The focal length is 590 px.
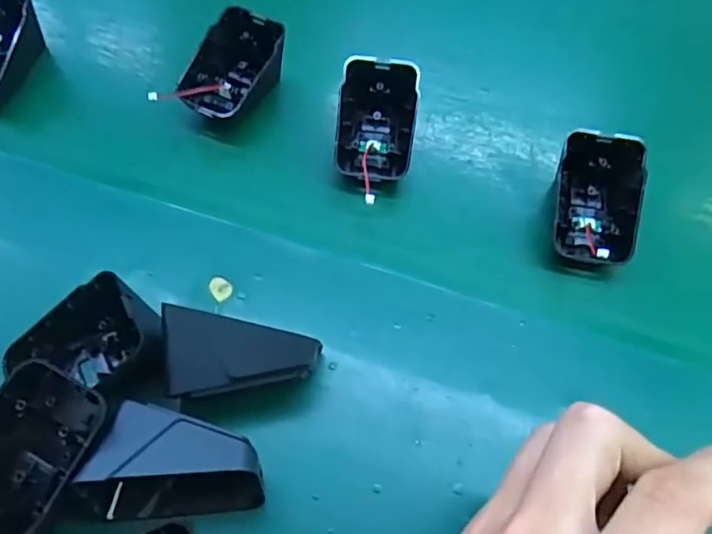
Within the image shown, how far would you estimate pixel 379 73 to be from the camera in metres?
0.346

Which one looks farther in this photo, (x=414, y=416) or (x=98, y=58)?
(x=98, y=58)

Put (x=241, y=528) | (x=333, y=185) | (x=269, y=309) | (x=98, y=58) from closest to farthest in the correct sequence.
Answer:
1. (x=241, y=528)
2. (x=269, y=309)
3. (x=333, y=185)
4. (x=98, y=58)

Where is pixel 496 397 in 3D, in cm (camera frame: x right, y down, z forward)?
(6.6, 6.1, 27.4)

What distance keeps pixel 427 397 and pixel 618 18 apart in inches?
34.23

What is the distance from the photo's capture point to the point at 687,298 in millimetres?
980

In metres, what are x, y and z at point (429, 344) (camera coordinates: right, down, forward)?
(0.036, 0.038, 0.289)

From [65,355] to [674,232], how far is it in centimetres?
97.1

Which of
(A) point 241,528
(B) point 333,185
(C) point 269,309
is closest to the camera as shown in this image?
(A) point 241,528

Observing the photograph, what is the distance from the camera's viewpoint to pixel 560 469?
0.556ft

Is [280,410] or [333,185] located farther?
[333,185]

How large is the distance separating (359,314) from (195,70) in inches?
7.21

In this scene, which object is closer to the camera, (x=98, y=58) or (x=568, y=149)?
(x=568, y=149)

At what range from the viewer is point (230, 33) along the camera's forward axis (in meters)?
0.362

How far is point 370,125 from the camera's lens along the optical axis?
0.356 metres

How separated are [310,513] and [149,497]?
69 mm

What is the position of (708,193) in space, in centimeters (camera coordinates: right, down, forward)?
(55.8, -11.7, 93.1)

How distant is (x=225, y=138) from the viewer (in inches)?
14.43

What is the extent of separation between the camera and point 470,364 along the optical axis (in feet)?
0.930

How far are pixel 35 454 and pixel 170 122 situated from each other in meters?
0.213

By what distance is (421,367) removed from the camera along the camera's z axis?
0.927ft

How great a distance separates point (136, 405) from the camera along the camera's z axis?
24.3cm

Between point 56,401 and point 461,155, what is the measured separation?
0.254 meters
